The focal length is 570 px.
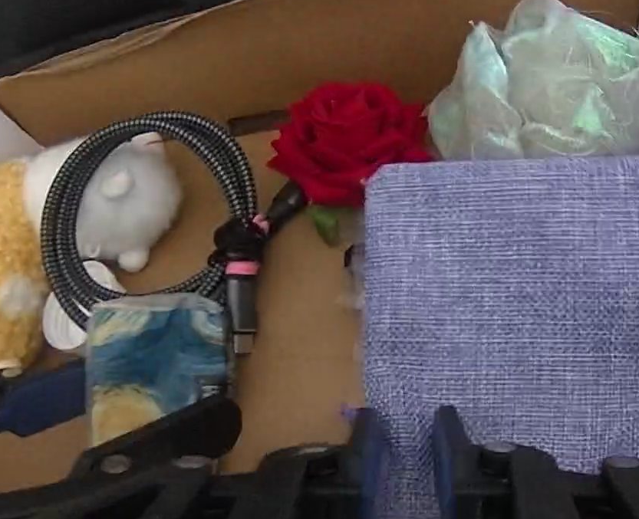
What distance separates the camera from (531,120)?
6.55 inches

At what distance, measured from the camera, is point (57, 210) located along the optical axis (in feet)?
0.687

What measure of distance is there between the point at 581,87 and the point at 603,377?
8.8cm

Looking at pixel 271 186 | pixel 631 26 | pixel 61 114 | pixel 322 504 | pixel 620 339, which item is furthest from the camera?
pixel 61 114

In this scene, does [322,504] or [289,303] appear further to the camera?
[289,303]

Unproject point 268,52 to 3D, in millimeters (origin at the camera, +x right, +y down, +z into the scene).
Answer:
(-22, -83, 220)

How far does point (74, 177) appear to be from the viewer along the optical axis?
21.3cm

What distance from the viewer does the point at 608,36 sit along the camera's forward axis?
0.144 meters

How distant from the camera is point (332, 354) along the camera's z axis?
195 mm

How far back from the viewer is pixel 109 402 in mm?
176

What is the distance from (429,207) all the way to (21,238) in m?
0.175

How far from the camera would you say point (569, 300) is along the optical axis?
0.158 meters

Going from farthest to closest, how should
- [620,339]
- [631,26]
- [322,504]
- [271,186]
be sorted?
[271,186] > [631,26] > [620,339] > [322,504]

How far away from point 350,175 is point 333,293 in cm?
4.3

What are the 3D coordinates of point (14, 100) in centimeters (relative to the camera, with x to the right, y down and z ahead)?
(-16.7, -8.6, 26.9)

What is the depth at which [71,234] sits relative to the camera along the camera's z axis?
0.215 meters

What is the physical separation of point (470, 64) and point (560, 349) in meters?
0.095

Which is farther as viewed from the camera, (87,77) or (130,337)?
(87,77)

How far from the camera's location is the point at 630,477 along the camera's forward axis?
7.5 centimetres

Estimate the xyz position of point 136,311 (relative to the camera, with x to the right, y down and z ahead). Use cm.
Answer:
(-6.3, 1.7, 18.8)

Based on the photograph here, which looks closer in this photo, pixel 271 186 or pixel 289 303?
pixel 289 303

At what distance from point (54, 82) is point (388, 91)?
6.57 inches

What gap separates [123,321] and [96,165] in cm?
7.2
